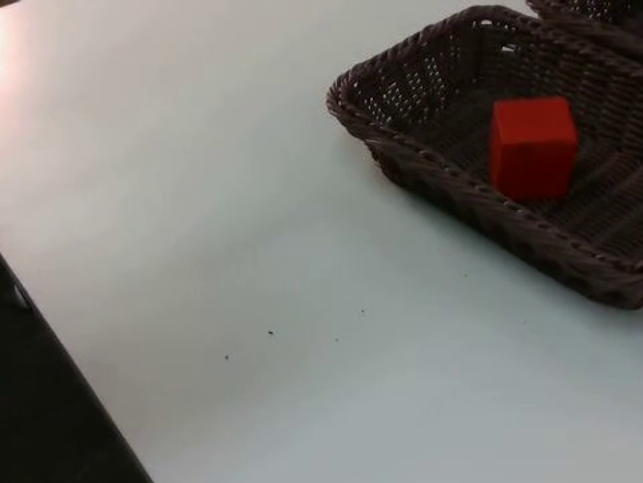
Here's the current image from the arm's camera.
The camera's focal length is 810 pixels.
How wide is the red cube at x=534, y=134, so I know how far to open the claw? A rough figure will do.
Approx. 0.06 m.

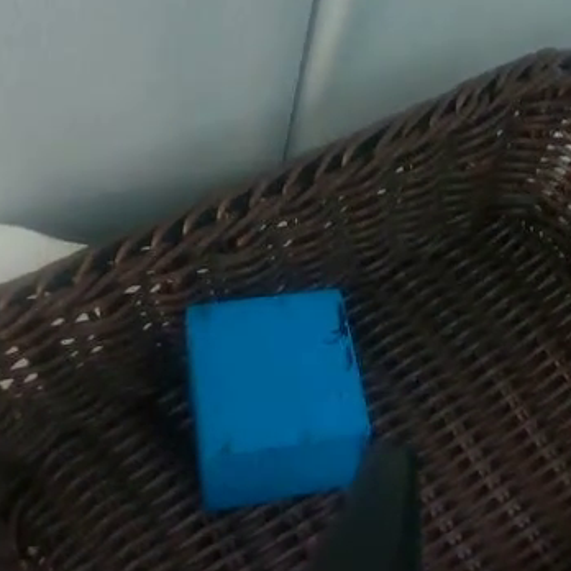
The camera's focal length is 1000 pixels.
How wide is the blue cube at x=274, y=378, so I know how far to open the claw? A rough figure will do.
Approx. 0.05 m.

